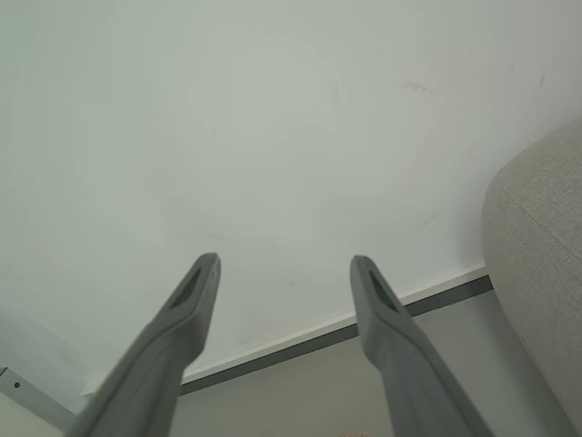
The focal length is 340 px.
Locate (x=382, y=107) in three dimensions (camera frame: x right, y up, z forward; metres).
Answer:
(0.138, 0.167, 0.503)

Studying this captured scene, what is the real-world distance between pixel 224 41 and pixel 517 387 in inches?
25.72

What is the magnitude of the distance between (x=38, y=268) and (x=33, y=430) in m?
0.36

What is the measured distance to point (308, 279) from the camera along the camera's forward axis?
673mm

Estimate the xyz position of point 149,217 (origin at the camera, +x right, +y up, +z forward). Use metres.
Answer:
(-0.263, 0.001, 0.619)

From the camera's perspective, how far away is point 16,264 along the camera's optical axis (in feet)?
2.29

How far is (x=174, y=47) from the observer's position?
475 millimetres

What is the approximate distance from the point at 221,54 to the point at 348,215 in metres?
0.33

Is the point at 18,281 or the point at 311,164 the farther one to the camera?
the point at 18,281

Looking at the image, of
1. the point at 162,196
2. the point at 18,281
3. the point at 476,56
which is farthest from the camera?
the point at 18,281

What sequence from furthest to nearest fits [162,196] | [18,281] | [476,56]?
[18,281], [162,196], [476,56]

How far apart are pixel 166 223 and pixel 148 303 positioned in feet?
0.72

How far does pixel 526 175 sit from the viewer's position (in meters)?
0.36

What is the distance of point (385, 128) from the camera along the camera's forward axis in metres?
0.52

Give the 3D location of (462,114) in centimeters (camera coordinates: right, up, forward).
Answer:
(26.0, 15.7, 50.2)

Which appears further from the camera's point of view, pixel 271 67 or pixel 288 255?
pixel 288 255

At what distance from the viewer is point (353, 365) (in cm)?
67.2

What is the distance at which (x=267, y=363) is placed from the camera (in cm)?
80.1

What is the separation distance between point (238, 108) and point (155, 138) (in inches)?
5.88

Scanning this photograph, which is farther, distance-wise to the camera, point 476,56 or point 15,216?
point 15,216

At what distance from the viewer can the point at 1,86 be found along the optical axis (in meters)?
0.51

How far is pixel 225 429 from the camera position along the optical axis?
2.364 feet

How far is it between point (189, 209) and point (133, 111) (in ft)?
0.61
